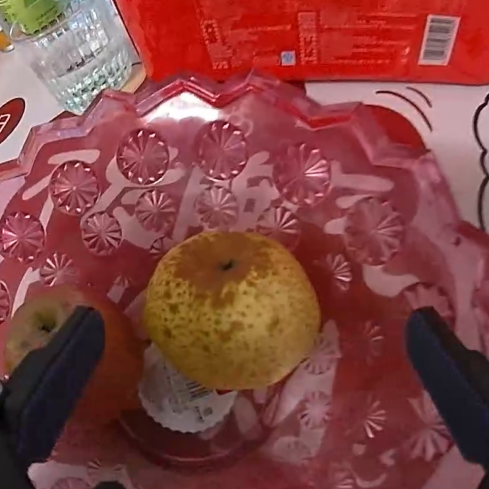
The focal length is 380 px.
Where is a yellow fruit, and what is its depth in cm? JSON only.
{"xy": [230, 307], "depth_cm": 12.6}
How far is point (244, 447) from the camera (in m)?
0.154
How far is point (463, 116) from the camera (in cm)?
23.1
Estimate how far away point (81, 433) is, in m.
0.160
